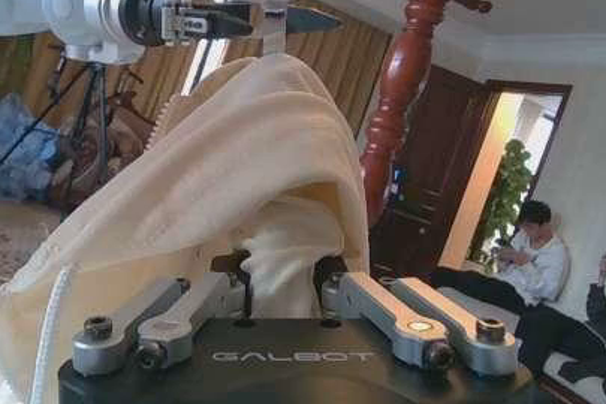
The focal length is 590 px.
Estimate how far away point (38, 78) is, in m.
4.354
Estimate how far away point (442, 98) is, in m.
5.171
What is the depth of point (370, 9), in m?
5.034
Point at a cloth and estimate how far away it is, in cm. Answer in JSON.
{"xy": [539, 279], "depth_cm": 393.3}
